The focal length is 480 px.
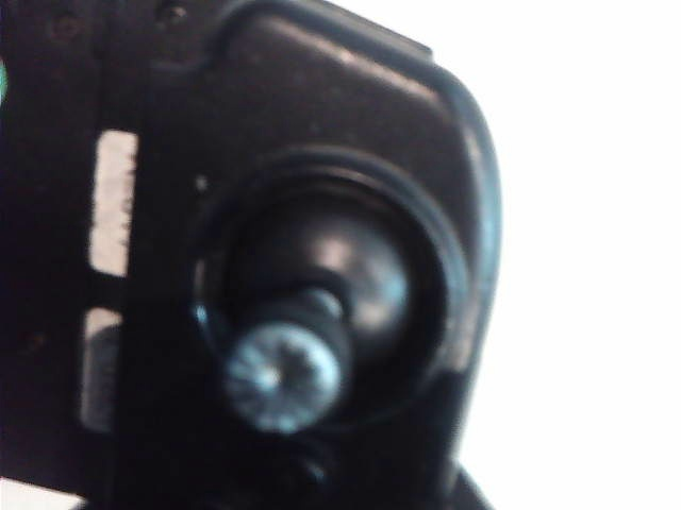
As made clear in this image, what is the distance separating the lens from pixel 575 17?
0.079 metres

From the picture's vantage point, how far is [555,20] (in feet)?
0.261

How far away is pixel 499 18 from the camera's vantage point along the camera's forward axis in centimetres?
8.1
